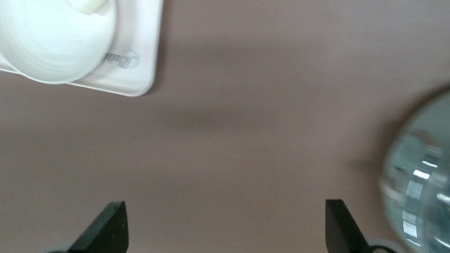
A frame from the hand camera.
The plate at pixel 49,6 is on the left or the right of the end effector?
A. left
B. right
A
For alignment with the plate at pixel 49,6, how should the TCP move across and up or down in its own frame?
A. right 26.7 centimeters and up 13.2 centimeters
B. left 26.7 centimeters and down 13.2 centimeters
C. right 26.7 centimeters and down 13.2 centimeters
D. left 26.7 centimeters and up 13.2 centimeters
D
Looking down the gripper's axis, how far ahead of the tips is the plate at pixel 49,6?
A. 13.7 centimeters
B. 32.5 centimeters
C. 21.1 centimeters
B
